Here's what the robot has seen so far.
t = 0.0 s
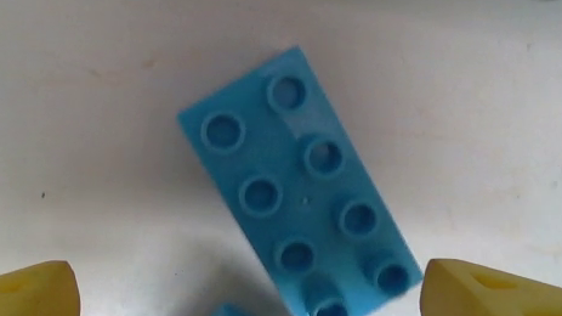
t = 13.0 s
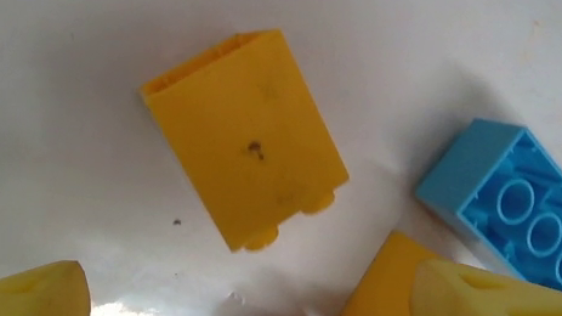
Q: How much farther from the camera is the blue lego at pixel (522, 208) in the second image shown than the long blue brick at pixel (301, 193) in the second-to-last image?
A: 1.2 inches
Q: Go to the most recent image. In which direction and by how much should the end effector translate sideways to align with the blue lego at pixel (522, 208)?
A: right by 3.1 inches
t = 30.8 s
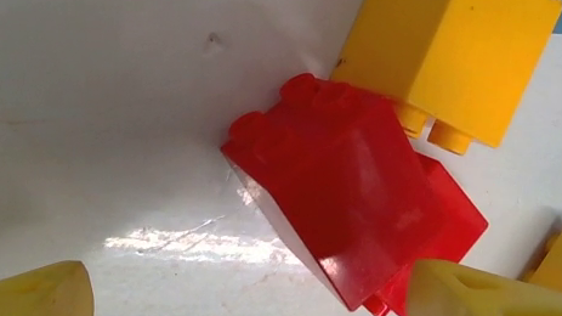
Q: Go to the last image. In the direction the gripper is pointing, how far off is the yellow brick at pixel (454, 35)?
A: 1.2 inches
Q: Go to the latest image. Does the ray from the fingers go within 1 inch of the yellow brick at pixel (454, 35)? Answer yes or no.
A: no
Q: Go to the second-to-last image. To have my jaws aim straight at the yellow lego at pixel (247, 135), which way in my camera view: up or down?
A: up
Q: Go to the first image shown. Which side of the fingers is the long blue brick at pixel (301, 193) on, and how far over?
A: right by 0.5 inches
